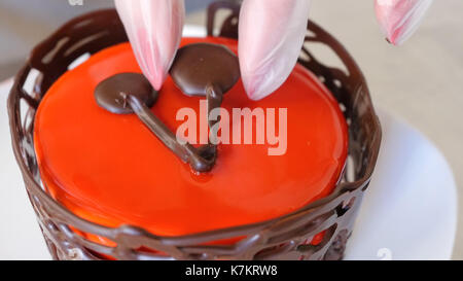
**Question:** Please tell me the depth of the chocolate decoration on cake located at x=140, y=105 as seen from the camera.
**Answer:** Approximately 9 in

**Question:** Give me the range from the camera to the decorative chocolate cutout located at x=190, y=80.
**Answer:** Approximately 9 in

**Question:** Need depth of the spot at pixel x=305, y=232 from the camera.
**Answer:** Approximately 8 in

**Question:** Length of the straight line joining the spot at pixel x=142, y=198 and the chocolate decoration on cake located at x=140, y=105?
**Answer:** Approximately 1 in

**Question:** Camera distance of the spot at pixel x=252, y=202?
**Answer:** Approximately 8 in

